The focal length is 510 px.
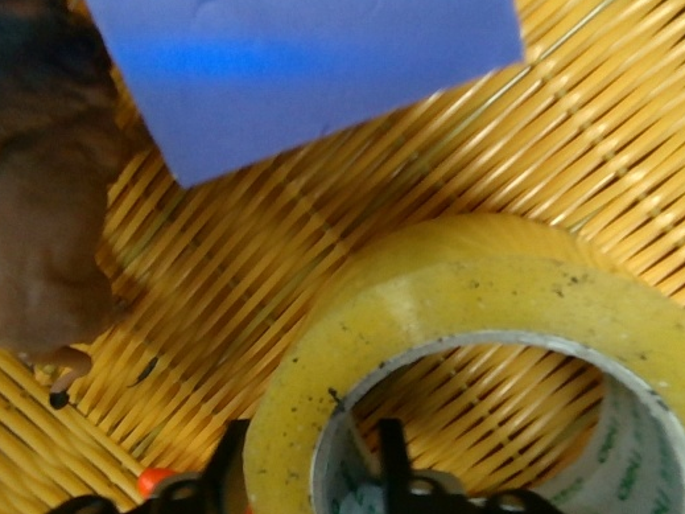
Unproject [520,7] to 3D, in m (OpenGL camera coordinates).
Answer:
(0.043, 0.060, -0.122)

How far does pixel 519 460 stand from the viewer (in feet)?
0.511

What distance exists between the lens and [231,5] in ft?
0.246

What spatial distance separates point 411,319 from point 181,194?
81 millimetres

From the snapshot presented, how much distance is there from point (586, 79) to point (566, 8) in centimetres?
1.8

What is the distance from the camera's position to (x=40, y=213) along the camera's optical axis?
0.338 ft

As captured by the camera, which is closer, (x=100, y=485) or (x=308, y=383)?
(x=308, y=383)

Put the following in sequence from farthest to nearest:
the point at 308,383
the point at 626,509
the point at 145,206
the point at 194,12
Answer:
the point at 145,206
the point at 626,509
the point at 308,383
the point at 194,12

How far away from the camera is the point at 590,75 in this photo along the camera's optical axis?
12.5 cm

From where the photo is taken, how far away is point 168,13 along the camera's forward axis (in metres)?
0.076

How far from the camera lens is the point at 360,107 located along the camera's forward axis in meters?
0.077

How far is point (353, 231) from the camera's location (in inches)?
5.58

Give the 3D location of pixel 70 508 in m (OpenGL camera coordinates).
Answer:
(-0.057, -0.053, -0.107)

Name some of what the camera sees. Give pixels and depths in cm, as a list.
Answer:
- tape [502, 375]: 14.9 cm

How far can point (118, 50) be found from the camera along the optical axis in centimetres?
7.9

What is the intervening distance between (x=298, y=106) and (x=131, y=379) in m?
0.121

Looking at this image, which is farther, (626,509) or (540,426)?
(540,426)
